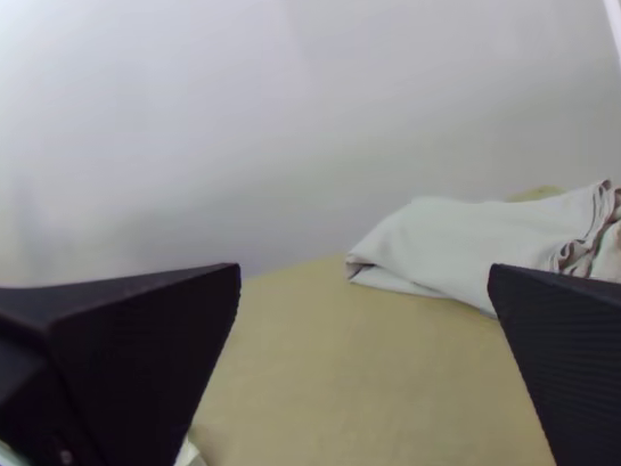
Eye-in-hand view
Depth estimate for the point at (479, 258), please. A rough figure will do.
Roughly 34 centimetres from the viewpoint.
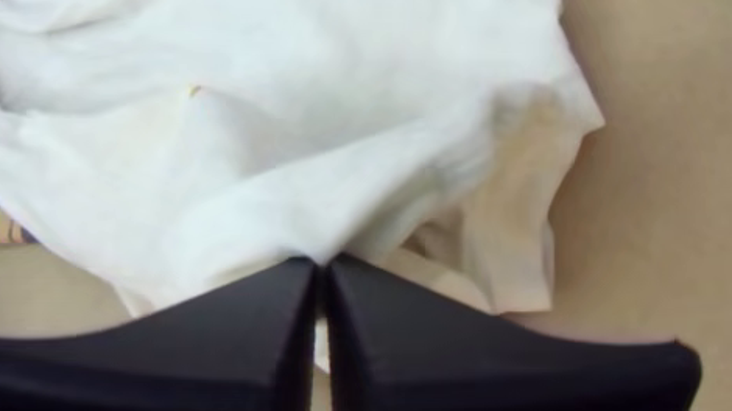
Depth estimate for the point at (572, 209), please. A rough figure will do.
Roughly 24 centimetres from the viewpoint.
